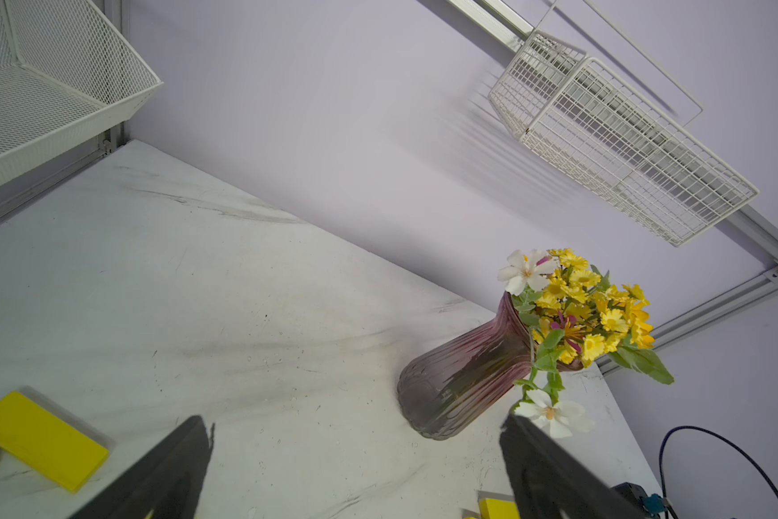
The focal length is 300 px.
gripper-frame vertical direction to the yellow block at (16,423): down
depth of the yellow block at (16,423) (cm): 24.0
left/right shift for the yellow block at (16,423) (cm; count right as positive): -27.6
